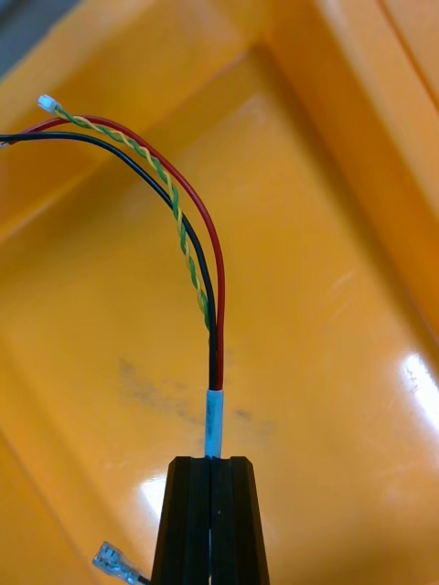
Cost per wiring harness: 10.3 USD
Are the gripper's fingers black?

Yes, the gripper's fingers are black.

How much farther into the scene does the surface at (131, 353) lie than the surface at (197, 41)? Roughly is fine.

approx. 6 centimetres

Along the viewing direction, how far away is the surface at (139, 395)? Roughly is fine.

approx. 22 centimetres

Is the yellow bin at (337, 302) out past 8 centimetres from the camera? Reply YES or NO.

YES

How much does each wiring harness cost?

Each wiring harness costs 10.3 USD.

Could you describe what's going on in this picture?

A black two-fingered gripper is holding a bundle of wires by a pale blue sleeve. The bundle has a red wire, a black wire and a twisted green and yellow pair, all curving off to the left. Behind it is a shiny yellow-orange bin, and a clear connector pokes into view near the bottom.

